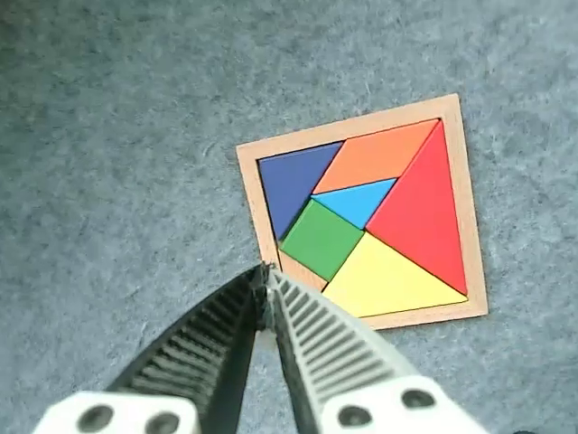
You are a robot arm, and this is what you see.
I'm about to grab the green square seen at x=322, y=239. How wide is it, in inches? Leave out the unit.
1.4
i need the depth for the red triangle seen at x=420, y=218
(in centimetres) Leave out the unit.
22.1
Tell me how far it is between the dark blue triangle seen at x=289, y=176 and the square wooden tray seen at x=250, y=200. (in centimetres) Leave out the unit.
2.6
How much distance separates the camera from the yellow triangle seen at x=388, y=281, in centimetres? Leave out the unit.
23.1
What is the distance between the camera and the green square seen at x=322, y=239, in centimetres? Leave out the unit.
23.1
